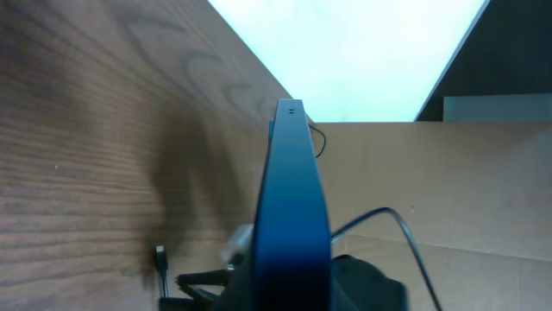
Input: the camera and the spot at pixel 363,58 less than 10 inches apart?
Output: nope
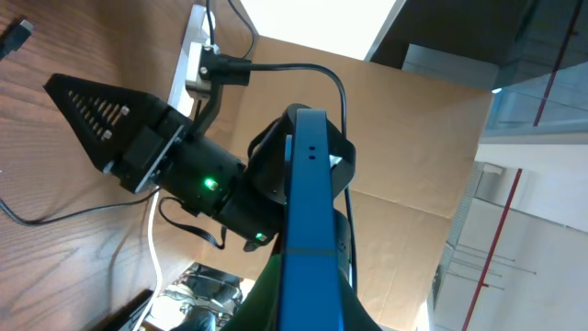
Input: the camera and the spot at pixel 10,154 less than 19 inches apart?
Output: yep
